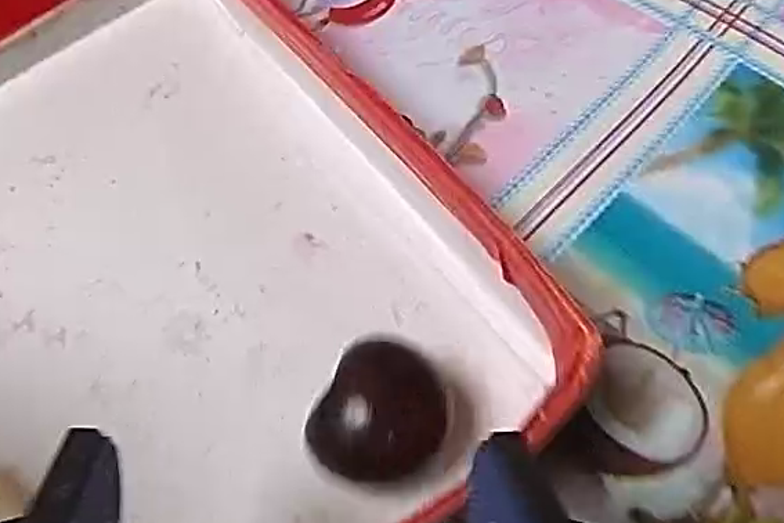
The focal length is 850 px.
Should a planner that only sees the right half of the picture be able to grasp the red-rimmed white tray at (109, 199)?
no
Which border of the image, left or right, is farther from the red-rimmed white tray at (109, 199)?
right
